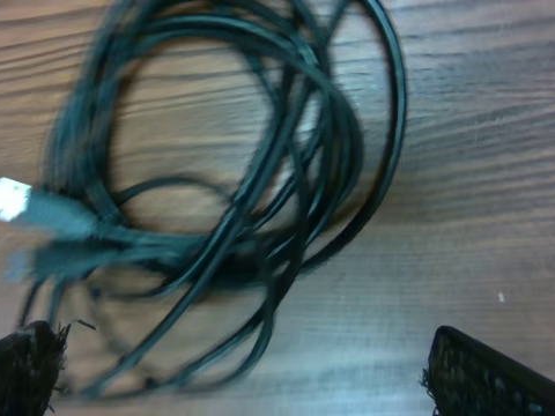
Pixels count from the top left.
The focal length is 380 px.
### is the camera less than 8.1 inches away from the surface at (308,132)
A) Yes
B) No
A

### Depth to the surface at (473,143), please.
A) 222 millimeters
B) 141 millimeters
B

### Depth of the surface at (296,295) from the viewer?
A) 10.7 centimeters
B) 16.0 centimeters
B

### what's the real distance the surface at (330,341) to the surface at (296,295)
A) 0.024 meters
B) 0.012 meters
A

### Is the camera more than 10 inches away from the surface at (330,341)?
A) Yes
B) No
B

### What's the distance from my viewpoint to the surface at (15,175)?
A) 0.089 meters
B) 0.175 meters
B

